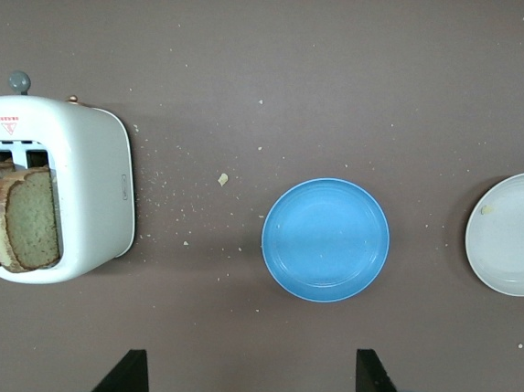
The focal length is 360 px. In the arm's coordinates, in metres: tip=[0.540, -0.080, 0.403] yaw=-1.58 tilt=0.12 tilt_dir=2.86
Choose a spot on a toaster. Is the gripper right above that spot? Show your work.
Toaster: pixel (69, 136)
Where the gripper would land: (276, 211)
Gap right in the image ≈ -0.231 m
Gap up in the image ≈ 0.115 m
Image right, in the arm's axes = (cos(yaw), sin(yaw)) = (cos(-1.58), sin(-1.58)) = (-0.009, -1.000)
Image up, in the arm's axes = (-sin(yaw), cos(yaw)) = (1.000, -0.009)
Move = gap right * image right + gap up * image up = -0.231 * (-0.009, -1.000) + 0.115 * (1.000, -0.009) = (0.117, 0.230) m
Goal = tip + move = (0.540, -0.080) + (0.117, 0.230) = (0.657, 0.150) m
Distance to move = sqrt(0.117^2 + 0.230^2) = 0.258 m
Lined up (within 0.02 m)? 0.258 >= 0.02, so no
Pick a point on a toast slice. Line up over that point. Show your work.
Toast slice: pixel (19, 200)
Where the gripper would land: (276, 211)
Gap right in the image ≈ -0.255 m
Gap up in the image ≈ 0.050 m
Image right, in the arm's axes = (cos(yaw), sin(yaw)) = (cos(-1.58), sin(-1.58)) = (-0.009, -1.000)
Image up, in the arm's axes = (-sin(yaw), cos(yaw)) = (1.000, -0.009)
Move = gap right * image right + gap up * image up = -0.255 * (-0.009, -1.000) + 0.050 * (1.000, -0.009) = (0.052, 0.255) m
Goal = tip + move = (0.540, -0.080) + (0.052, 0.255) = (0.592, 0.175) m
Distance to move = sqrt(0.052^2 + 0.255^2) = 0.260 m
Lined up before moving (within 0.02 m)? 0.260 >= 0.02, so no
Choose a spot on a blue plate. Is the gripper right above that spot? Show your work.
Blue plate: pixel (326, 227)
Where the gripper would land: (276, 211)
Gap right in the image ≈ 0.078 m
Gap up in the image ≈ -0.029 m
Image right, in the arm's axes = (cos(yaw), sin(yaw)) = (cos(-1.58), sin(-1.58)) = (-0.009, -1.000)
Image up, in the arm's axes = (-sin(yaw), cos(yaw)) = (1.000, -0.009)
Move = gap right * image right + gap up * image up = 0.078 * (-0.009, -1.000) + (-0.029) * (1.000, -0.009) = (-0.030, -0.078) m
Goal = tip + move = (0.540, -0.080) + (-0.030, -0.078) = (0.510, -0.158) m
Distance to move = sqrt((-0.030)^2 + (-0.078)^2) = 0.084 m
Lined up (within 0.02 m)? 0.084 >= 0.02, so no
